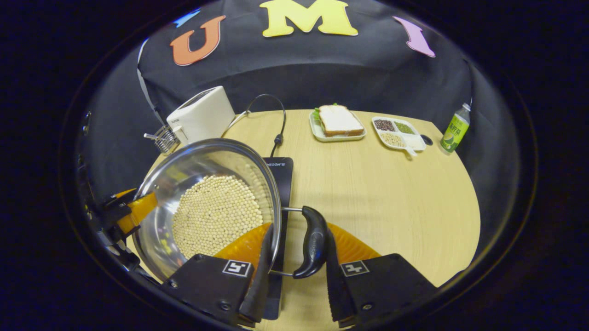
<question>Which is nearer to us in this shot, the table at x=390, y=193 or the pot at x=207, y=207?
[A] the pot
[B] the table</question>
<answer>A</answer>
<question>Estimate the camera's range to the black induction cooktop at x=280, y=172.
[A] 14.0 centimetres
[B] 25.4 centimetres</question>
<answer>B</answer>
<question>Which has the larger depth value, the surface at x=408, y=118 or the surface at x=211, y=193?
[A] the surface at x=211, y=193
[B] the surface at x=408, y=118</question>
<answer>B</answer>
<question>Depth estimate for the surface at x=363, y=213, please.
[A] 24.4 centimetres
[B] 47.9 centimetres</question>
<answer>A</answer>
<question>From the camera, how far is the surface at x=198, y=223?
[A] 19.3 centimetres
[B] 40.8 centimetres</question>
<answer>A</answer>
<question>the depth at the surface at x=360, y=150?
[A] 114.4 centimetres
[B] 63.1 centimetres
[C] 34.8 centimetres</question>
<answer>C</answer>
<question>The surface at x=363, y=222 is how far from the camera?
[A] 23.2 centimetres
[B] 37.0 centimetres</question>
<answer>A</answer>
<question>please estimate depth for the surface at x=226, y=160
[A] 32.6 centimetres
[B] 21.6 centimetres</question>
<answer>B</answer>
